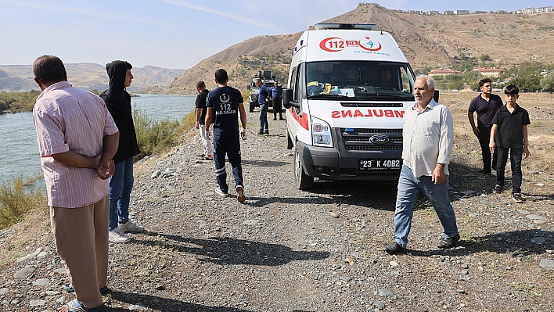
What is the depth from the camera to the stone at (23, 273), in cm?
403.5
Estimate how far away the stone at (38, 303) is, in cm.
345.1
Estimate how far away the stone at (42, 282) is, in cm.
382.8
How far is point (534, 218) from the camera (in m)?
5.527
